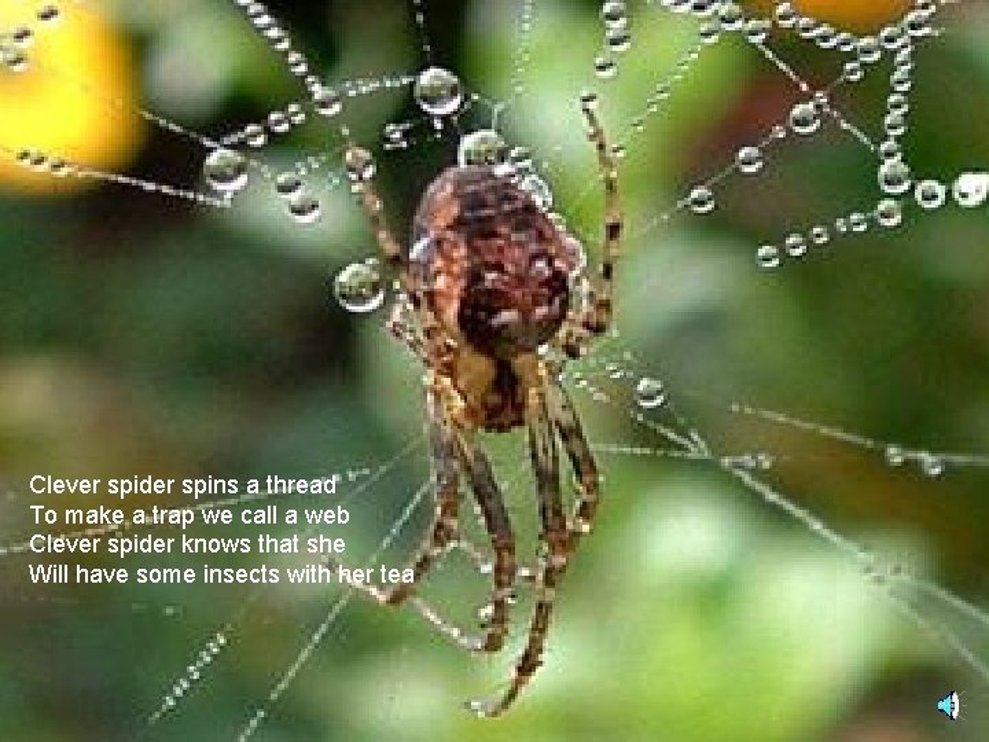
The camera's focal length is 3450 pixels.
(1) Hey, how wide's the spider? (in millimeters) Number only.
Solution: 5
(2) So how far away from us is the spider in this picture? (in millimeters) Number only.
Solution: 103
